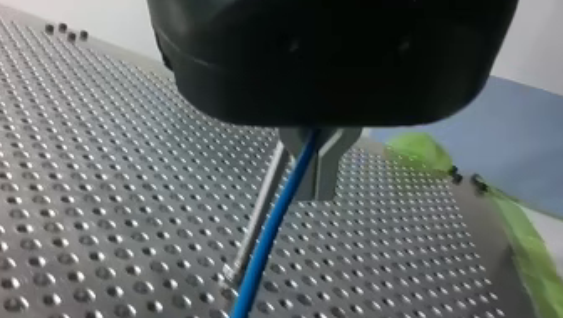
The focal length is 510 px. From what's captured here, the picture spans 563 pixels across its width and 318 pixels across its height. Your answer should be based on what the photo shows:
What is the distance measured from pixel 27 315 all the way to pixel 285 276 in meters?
0.14

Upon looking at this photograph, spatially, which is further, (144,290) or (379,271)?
(379,271)

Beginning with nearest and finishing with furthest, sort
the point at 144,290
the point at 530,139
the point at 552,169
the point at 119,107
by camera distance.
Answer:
1. the point at 144,290
2. the point at 119,107
3. the point at 552,169
4. the point at 530,139

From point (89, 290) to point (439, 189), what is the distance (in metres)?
0.41

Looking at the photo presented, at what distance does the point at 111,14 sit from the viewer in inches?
43.92

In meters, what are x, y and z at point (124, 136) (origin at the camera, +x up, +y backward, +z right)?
(0.018, -0.412, -0.127)

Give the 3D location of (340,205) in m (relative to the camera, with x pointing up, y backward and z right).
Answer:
(-0.038, -0.420, 0.049)

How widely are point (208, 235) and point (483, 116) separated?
0.73 meters

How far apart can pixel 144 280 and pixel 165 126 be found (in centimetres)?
22.7

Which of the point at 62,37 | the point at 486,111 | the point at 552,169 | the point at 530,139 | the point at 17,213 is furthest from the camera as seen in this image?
the point at 486,111

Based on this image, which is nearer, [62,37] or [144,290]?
[144,290]

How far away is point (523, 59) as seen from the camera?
46.83 inches

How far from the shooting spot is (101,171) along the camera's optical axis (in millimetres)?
341

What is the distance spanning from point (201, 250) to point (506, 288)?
23.5 centimetres

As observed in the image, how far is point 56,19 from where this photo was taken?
113.9cm

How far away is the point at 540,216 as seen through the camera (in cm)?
60.4

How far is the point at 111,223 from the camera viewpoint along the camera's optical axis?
290 mm

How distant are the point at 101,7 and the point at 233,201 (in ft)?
2.98

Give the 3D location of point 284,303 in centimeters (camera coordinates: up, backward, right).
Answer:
(-7.9, -27.6, 0.1)

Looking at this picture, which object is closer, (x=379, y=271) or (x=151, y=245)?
(x=151, y=245)

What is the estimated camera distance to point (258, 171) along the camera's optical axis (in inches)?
17.09

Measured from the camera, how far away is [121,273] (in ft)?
0.82

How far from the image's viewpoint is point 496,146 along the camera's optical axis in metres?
0.82
